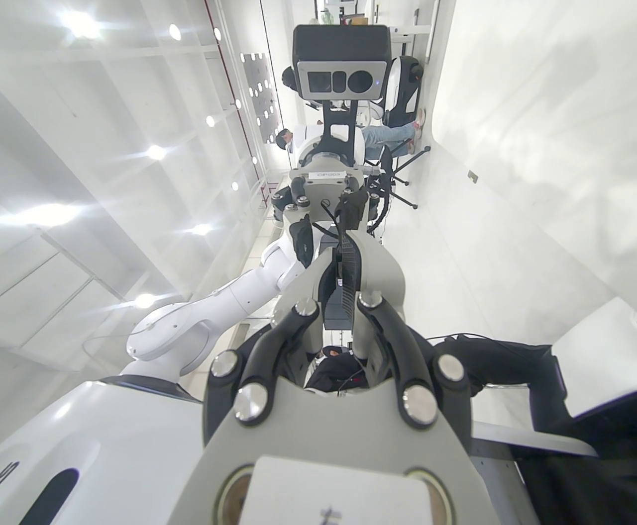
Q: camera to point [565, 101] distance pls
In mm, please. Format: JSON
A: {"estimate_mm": 169}
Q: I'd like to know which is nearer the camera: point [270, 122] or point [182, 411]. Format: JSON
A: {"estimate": "point [182, 411]"}
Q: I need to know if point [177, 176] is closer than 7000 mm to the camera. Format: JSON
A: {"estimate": true}
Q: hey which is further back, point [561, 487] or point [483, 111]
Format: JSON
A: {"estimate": "point [561, 487]"}
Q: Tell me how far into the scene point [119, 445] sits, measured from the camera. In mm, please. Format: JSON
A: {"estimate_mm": 265}
